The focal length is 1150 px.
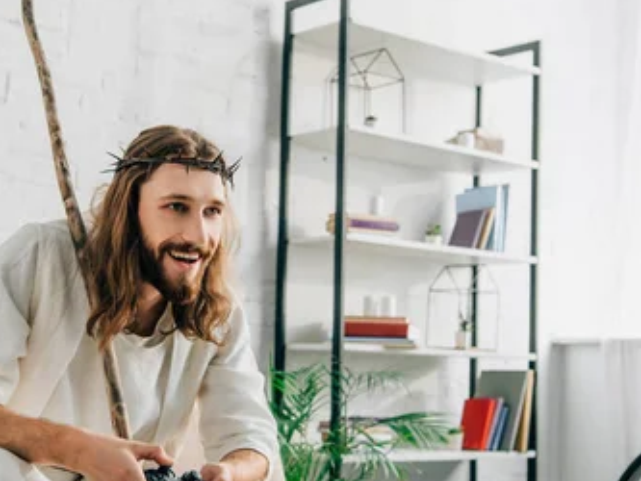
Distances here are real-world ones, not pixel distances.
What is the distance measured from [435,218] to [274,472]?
2113mm

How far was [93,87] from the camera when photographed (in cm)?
320

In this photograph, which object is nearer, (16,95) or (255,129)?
(16,95)

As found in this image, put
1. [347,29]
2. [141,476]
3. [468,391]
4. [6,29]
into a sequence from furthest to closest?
[468,391] → [347,29] → [6,29] → [141,476]

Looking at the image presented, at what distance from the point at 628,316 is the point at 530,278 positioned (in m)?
0.40

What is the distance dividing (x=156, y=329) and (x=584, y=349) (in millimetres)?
3022

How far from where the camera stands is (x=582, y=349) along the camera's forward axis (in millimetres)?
4691

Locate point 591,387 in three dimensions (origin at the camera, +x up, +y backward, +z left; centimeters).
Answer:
(-59, -464, -108)

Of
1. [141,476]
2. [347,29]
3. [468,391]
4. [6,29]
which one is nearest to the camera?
[141,476]

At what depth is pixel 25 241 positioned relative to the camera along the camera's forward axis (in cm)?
188

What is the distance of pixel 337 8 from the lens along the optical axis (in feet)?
13.0

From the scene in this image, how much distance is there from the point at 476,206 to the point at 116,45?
4.98 ft

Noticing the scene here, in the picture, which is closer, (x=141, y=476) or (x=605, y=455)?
(x=141, y=476)

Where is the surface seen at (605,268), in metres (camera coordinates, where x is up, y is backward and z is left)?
(-0.12, -4.89, -1.19)

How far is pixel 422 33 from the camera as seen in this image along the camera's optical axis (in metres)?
4.28

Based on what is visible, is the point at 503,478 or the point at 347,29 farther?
the point at 503,478

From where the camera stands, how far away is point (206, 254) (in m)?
1.95

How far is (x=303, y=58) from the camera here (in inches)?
152

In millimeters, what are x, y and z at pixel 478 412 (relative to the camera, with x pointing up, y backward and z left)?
(-600, -4027, -548)

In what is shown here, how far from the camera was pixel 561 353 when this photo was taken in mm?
4748

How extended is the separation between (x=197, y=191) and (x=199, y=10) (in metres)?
1.73

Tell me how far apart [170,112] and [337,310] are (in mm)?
790

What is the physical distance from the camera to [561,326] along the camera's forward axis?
187 inches
